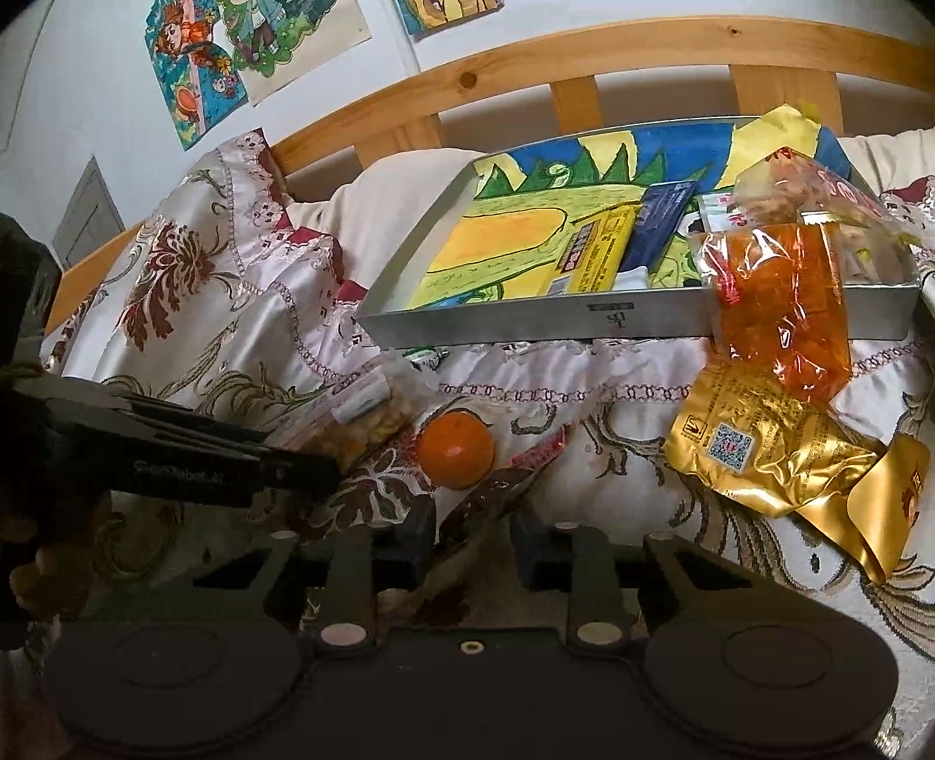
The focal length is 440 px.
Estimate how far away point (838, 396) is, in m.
0.136
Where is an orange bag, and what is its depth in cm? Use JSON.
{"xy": [783, 304], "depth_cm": 14.2}
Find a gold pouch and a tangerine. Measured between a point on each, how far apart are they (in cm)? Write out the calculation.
Gold pouch: pixel (760, 451), depth ≈ 11.4 cm
Tangerine: pixel (456, 451), depth ≈ 18.5 cm
Gap across the image ≈ 9.7 cm
Depth gap = 18.5 - 11.4 = 7.1 cm
Total distance = √(gap across the image² + depth gap²) = √(9.7² + 7.1²) = 12.0 cm
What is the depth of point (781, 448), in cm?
11.2
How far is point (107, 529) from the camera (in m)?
0.169
